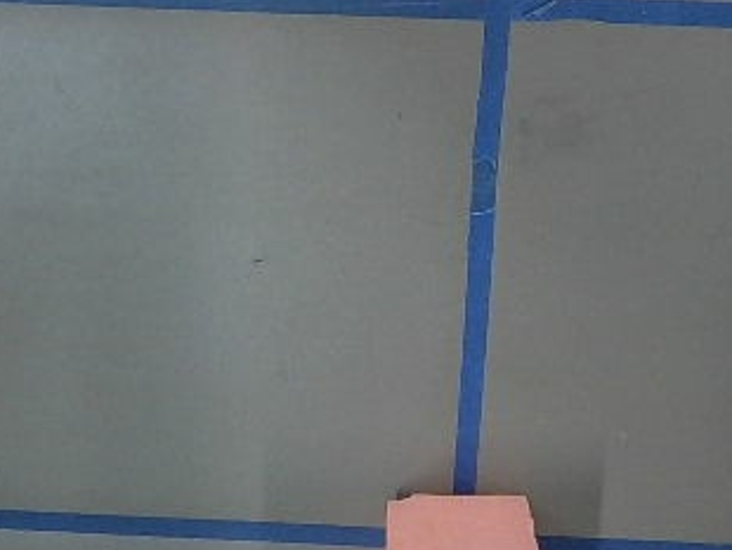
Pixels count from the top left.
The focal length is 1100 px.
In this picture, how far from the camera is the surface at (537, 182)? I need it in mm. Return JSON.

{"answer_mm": 448}

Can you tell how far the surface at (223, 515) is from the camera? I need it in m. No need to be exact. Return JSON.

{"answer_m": 0.51}

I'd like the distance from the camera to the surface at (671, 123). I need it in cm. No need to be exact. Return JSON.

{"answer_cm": 44}

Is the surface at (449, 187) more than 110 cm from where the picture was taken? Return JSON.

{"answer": false}

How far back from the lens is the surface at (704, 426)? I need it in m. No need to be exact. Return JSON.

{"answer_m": 0.48}

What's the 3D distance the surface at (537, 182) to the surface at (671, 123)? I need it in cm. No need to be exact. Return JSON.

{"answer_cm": 6}

